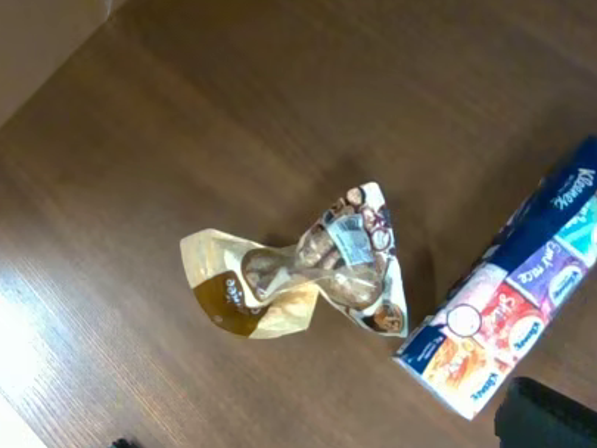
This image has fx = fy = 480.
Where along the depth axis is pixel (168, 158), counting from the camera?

526 mm

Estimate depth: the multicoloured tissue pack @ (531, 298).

412 mm

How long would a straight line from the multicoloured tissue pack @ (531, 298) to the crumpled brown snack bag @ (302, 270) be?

194 mm

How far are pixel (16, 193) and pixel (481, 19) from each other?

556 mm

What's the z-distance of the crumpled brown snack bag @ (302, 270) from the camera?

445 mm

